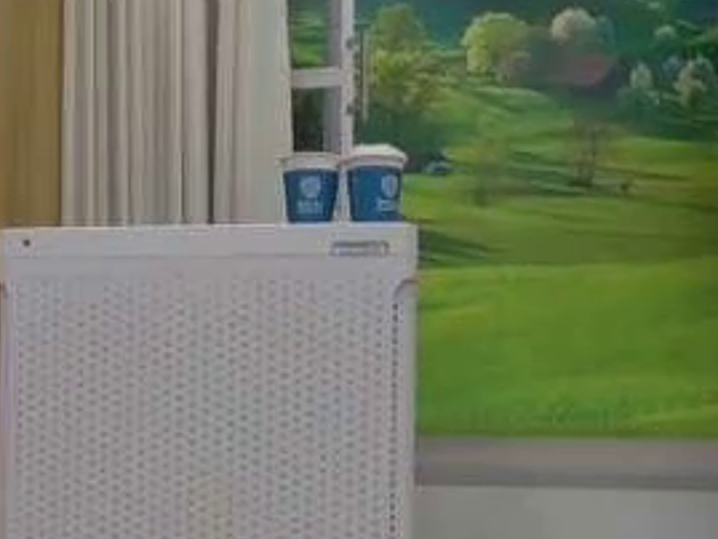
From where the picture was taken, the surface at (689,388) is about 1788mm away.
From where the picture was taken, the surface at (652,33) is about 1858mm away.
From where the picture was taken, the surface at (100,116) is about 1722mm away.
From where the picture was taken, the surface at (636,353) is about 1798mm away.
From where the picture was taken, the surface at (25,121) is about 1543mm away.
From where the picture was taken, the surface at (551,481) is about 1776mm away.
